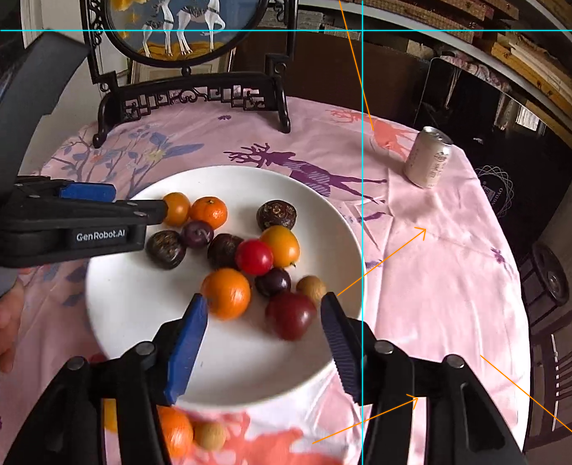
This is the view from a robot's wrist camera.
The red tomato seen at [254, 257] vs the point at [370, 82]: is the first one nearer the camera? Yep
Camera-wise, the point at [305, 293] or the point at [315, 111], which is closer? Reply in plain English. Of the point at [305, 293] and the point at [315, 111], the shallower in depth is the point at [305, 293].
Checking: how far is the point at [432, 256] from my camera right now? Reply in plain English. The range from the camera to the point at [432, 256] is 27.4 cm.
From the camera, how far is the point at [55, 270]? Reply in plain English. The distance from the camera to the point at [55, 270] comes out to 20.5 cm.
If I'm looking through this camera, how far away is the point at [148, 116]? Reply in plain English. The range from the camera to the point at [148, 116] is 45.0 cm.
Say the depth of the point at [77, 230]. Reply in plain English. The point at [77, 230] lies at roughly 8.3 cm from the camera.
